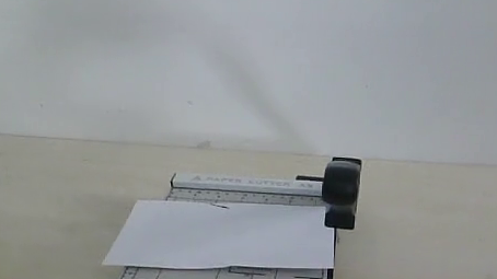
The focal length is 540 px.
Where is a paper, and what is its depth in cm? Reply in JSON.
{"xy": [166, 234], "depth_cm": 50.7}
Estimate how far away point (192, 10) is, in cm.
62.0
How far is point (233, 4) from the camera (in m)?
0.609
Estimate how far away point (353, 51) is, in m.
0.620
